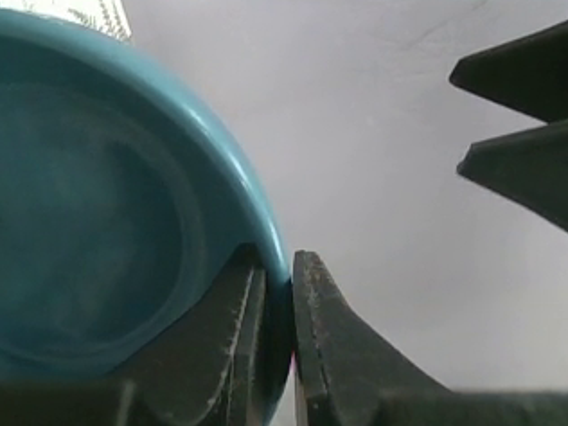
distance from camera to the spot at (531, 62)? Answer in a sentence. The distance between the lens and the spot at (531, 62) is 31.0 cm.
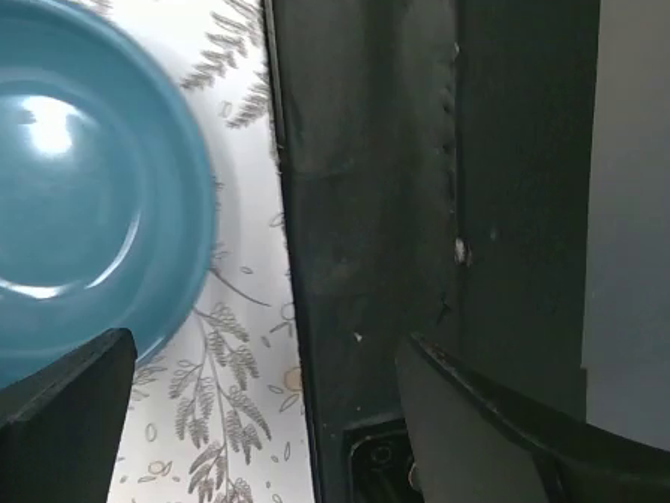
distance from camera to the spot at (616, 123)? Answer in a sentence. The distance between the lens and the spot at (616, 123) is 24.1 cm.
